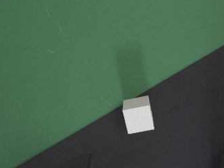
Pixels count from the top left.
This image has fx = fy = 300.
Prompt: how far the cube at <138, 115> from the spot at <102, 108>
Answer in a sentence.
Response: That's roughly 40mm.

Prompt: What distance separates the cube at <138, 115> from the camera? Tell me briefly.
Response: About 251mm from the camera.

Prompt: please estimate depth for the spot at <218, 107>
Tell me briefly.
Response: Looks like 268mm.

